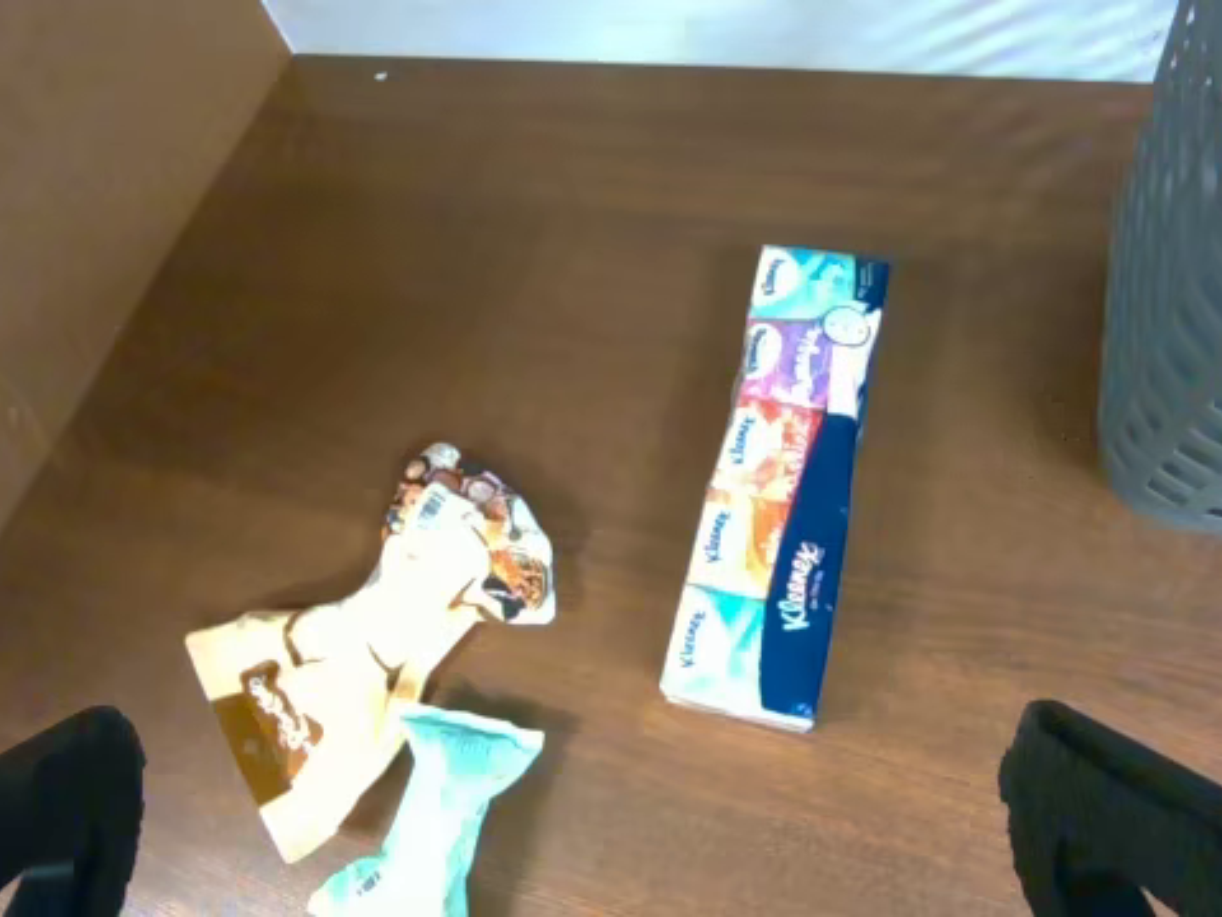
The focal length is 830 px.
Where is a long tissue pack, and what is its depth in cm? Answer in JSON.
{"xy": [747, 653], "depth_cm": 39.4}
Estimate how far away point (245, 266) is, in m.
0.663
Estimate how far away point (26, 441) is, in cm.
60.2
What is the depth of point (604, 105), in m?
0.659
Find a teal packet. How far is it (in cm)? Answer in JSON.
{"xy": [477, 752], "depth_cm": 42.9}
